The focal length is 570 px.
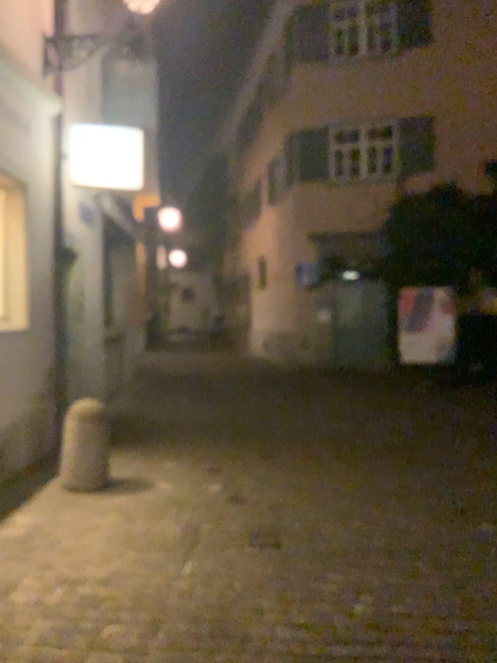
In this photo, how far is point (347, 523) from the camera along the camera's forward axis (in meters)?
4.00

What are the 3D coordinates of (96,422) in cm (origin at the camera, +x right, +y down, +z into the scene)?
(-122, 79, 457)

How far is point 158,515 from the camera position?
157 inches

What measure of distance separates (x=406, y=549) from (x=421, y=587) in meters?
0.50

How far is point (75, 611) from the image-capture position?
108 inches

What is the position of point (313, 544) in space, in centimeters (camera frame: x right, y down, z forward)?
(42, 140, 362)

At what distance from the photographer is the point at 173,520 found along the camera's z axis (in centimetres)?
391

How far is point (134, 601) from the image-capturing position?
2.84m

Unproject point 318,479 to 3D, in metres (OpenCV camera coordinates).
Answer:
(0.62, 1.36, 4.99)

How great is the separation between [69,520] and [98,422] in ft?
3.06

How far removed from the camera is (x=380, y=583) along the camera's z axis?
10.3 ft

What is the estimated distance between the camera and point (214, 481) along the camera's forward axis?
4809 millimetres

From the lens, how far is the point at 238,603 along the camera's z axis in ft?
9.36

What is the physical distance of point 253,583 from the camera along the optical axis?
308cm
